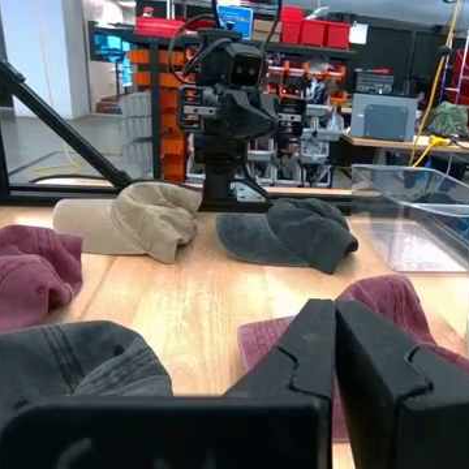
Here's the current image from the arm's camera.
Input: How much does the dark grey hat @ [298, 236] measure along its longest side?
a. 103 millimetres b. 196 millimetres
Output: b. 196 millimetres
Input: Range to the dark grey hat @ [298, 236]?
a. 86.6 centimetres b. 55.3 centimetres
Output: b. 55.3 centimetres
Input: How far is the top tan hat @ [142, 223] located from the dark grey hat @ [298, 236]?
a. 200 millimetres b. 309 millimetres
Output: a. 200 millimetres
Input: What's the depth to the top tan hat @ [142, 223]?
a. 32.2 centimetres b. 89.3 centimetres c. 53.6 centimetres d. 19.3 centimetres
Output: c. 53.6 centimetres
